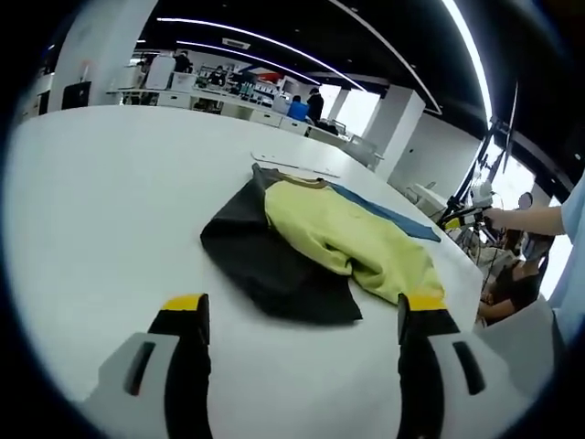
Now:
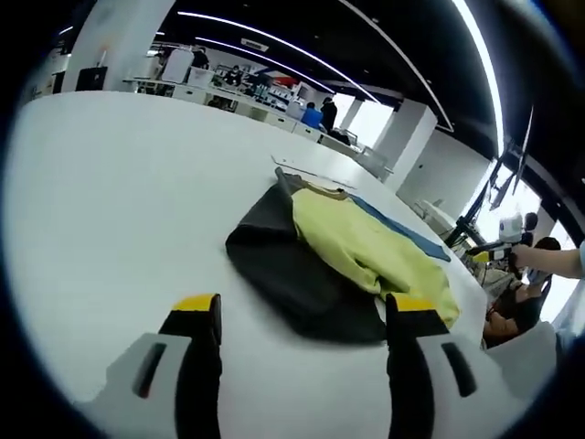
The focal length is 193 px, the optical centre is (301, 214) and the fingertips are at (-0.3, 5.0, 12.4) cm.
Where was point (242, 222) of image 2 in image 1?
[216, 216]
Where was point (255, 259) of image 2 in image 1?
[228, 249]
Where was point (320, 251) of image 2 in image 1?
[289, 237]
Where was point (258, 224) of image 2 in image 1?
[231, 217]
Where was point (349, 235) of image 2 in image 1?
[321, 221]
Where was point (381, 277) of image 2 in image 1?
[353, 259]
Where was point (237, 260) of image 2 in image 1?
[211, 251]
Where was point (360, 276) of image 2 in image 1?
[327, 259]
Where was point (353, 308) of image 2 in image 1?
[323, 291]
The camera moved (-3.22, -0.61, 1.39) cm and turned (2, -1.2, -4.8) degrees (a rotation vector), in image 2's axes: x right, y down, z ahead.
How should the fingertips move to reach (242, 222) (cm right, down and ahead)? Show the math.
Match in image 1: (216, 216)
Lens distortion: too large to triangulate
Estimated depth ≈ 19.5 cm
Right of the camera ≈ -6.1 cm
Down from the camera ≈ 0.7 cm
From the fingertips = (right, down, depth) − fingertips = (-6.1, 0.7, 19.5) − (-0.3, 5.0, 12.4) = (-5.8, -4.3, 7.1) cm
Would closing now pinch that exact spot? no
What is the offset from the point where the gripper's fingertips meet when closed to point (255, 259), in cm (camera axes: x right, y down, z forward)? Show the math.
Match in image 1: (228, 249)
Lens distortion: too large to triangulate
Estimated depth ≈ 17.1 cm
Right of the camera ≈ -4.2 cm
Down from the camera ≈ 4.1 cm
From the fingertips = (right, down, depth) − fingertips = (-4.2, 4.1, 17.1) − (-0.3, 5.0, 12.4) = (-3.9, -0.9, 4.7) cm
Would closing now pinch that exact spot? no
